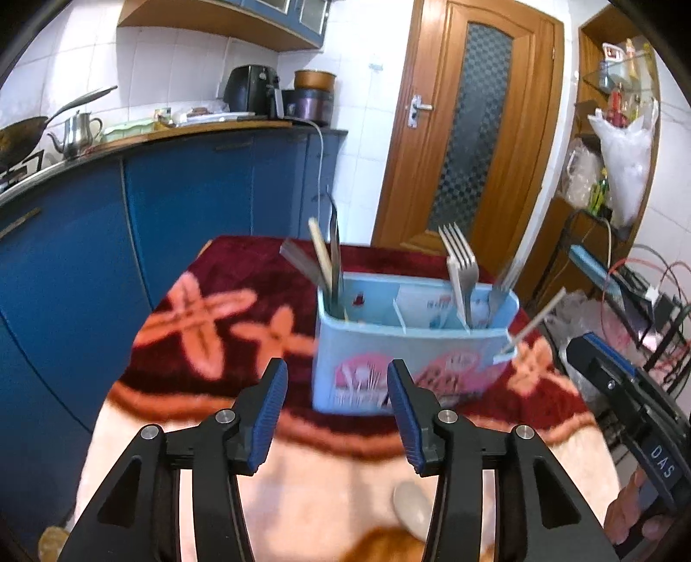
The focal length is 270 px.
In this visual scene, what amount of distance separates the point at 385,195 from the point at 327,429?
4.477 feet

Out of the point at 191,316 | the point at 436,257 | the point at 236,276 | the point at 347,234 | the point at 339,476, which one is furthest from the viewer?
the point at 347,234

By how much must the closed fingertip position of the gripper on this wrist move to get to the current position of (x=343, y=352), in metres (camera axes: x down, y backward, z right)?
(0.003, -0.045, 0.003)

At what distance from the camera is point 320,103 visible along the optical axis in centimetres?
108.8

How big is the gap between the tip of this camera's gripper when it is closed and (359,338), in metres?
0.039

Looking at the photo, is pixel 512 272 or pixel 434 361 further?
pixel 512 272

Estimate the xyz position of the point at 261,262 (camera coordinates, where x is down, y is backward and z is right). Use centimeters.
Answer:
(-5.2, -39.6, -12.1)

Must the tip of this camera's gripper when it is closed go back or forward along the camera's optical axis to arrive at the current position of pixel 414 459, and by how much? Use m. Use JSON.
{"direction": "back", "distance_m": 0.063}

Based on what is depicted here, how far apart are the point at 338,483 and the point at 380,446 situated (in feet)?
0.162

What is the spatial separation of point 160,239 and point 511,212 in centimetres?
155.5

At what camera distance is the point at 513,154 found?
3.338ft

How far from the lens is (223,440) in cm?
6.3

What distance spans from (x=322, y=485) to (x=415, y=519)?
0.251 feet

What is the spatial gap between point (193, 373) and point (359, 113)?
59.03 inches

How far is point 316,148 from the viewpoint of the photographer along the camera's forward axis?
44.47 inches

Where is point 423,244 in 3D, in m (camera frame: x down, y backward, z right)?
(-0.294, -1.440, 0.474)

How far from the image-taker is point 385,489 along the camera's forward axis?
0.541ft

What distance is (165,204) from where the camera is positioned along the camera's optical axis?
52.8 cm

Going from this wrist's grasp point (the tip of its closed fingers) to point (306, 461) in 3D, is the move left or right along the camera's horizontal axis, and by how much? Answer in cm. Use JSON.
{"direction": "left", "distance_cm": 2.6}

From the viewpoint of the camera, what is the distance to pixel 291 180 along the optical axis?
41.67 inches

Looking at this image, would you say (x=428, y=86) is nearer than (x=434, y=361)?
No

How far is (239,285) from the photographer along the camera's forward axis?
0.342 m

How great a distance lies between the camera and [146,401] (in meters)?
0.185

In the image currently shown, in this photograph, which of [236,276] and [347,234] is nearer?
[236,276]

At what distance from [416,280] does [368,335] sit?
0.082m

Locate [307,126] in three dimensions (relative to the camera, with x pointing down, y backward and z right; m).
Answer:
(-0.722, -0.972, -0.137)

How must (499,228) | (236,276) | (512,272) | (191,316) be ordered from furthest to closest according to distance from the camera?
(499,228)
(236,276)
(191,316)
(512,272)
